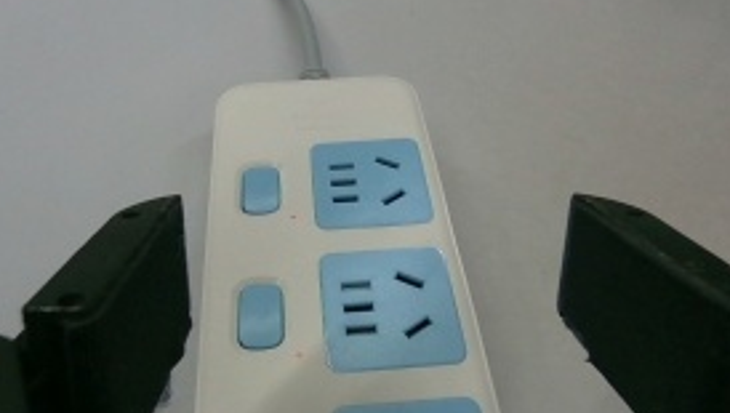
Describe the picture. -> A white power strip with light blue sockets and switches lies on a pale surface between two black gripper fingers.
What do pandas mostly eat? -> Mostly bamboo
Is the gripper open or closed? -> The gripper is open.
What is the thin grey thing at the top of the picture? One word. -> Cable
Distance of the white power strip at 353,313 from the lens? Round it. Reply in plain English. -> I'd say 6 in.
